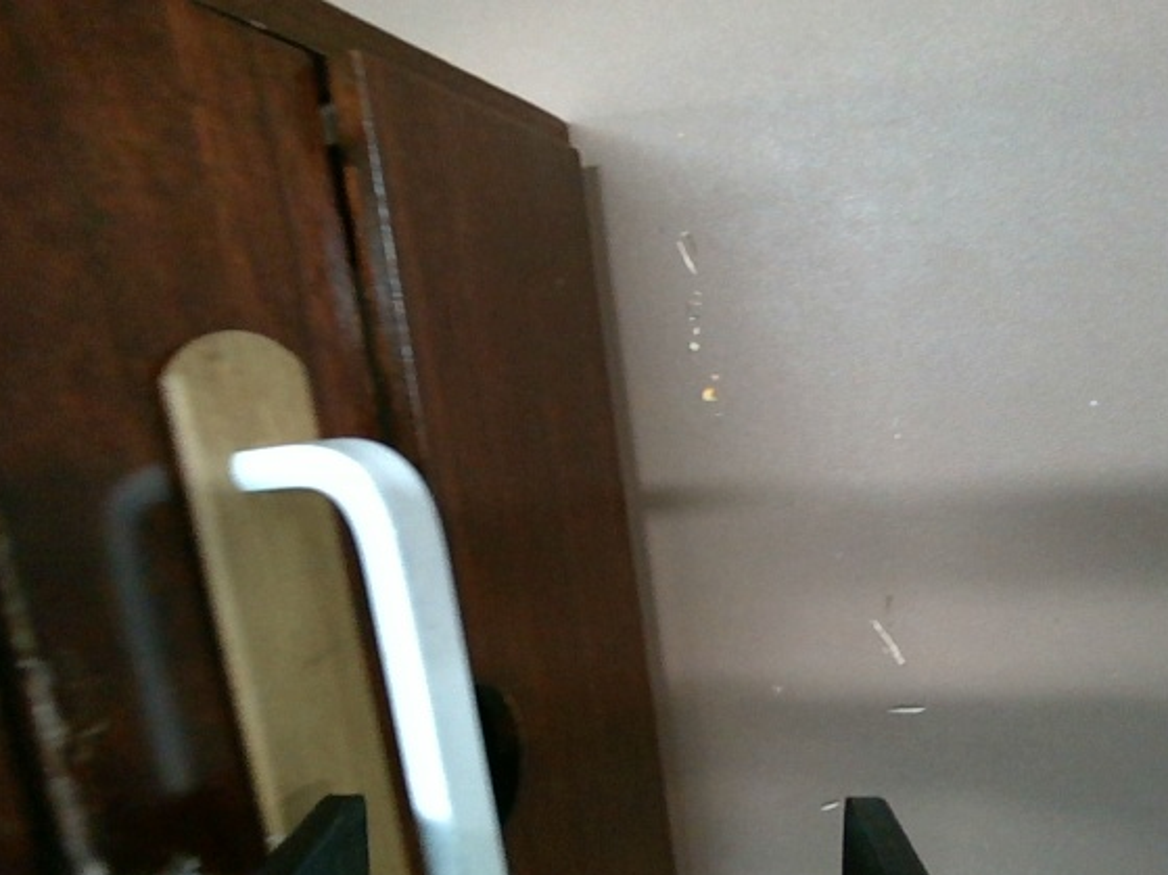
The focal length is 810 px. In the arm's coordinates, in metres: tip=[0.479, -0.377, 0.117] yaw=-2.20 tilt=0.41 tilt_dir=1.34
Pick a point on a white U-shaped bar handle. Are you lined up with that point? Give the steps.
White U-shaped bar handle: at (389, 510)
Going straight down, the gripper lands at: (763, 609)
Error right in the picture: about -0.025 m
Error up in the picture: about 0.068 m
Picture right, in the arm's axes = (cos(yaw), sin(yaw)) = (cos(-2.20), sin(-2.20)) = (-0.589, -0.808)
Picture up, in the arm's axes = (-sin(yaw), cos(yaw)) = (0.808, -0.589)
Move = error right * picture right + error up * picture up = -0.025 * (-0.589, -0.808) + 0.068 * (0.808, -0.589) = (0.070, -0.020) m
Goal = tip + move = (0.479, -0.377) + (0.070, -0.020) = (0.549, -0.397) m
Distance to move = sqrt(0.070^2 + (-0.020)^2) = 0.073 m
Lined up (within 0.02 m)? 0.073 >= 0.02, so no
